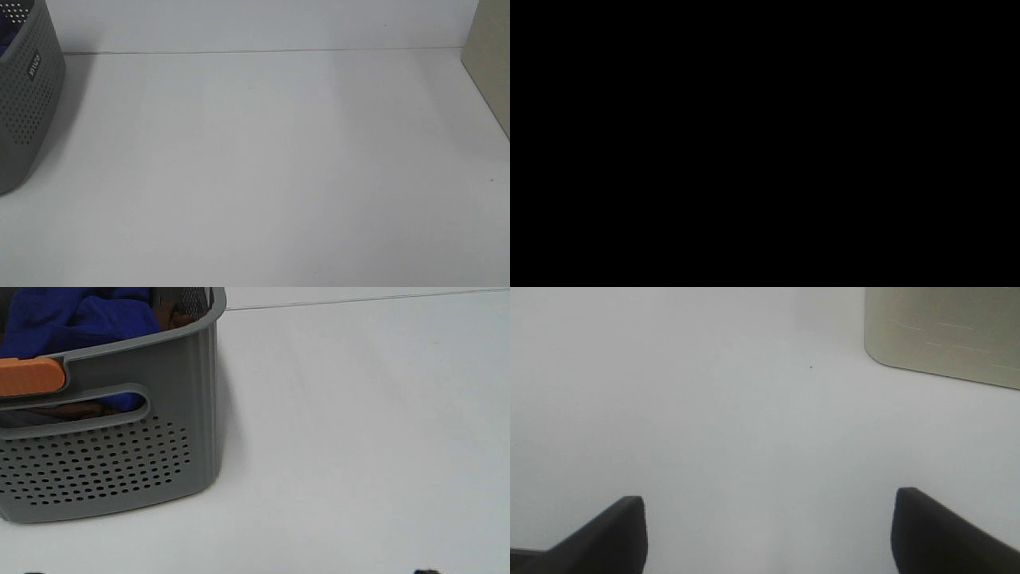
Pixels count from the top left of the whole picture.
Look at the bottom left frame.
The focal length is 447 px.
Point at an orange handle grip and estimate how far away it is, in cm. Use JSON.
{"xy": [0, 378], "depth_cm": 29.2}
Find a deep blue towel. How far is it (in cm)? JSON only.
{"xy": [77, 319], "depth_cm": 52.4}
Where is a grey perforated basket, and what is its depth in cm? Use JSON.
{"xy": [95, 461], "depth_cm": 38.0}
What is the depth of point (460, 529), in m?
0.426
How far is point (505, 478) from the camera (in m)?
0.465
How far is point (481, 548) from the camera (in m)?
0.413
